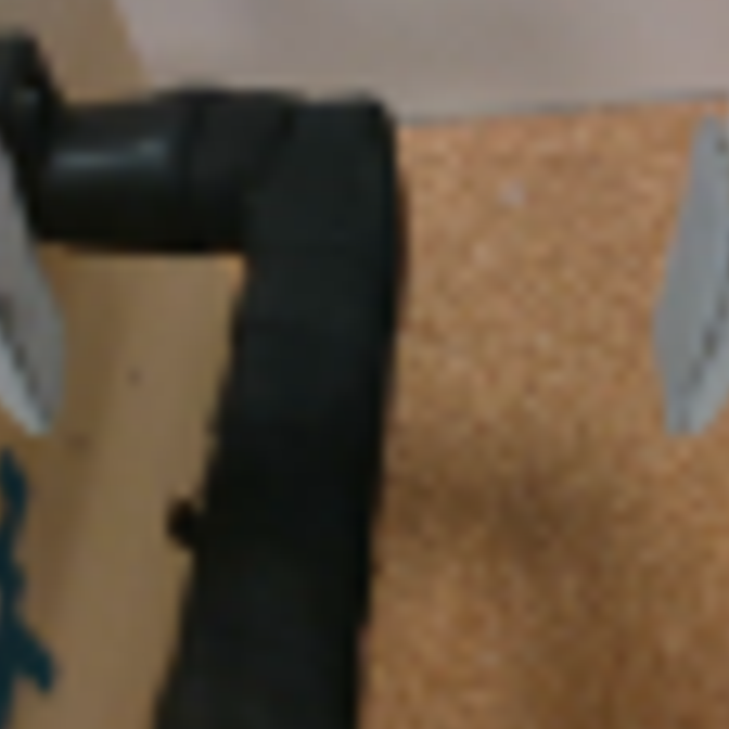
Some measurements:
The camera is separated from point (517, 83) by 0.463 m.
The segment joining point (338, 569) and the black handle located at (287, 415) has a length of 0.027 m.
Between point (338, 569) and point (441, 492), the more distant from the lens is point (441, 492).
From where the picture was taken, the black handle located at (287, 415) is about 0.213 m away.
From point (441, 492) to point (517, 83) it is 0.158 m.
